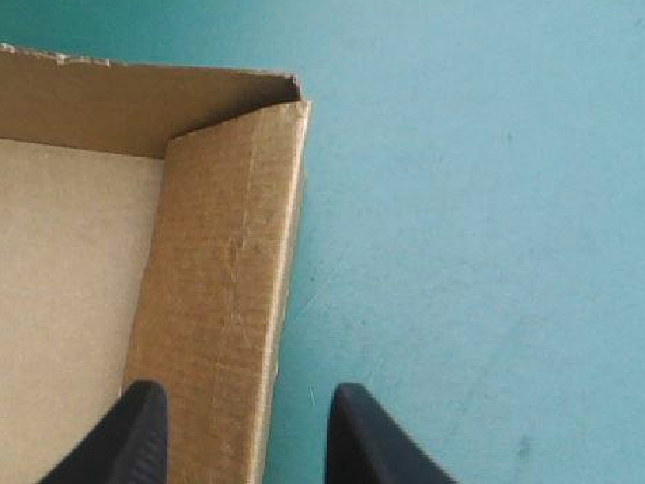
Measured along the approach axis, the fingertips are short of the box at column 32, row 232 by 20.1 cm.
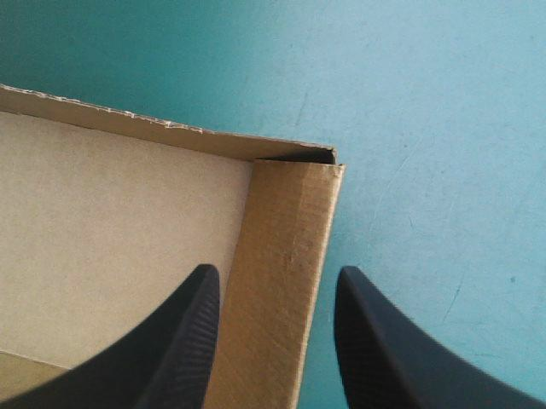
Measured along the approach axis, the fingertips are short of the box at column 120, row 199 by 17.0 cm.
